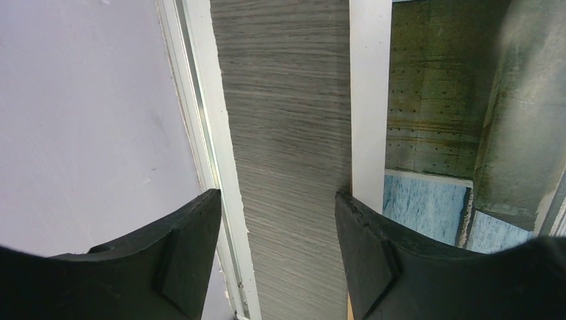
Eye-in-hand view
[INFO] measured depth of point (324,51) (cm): 11
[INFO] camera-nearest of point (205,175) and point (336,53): point (336,53)
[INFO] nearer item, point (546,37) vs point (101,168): point (546,37)
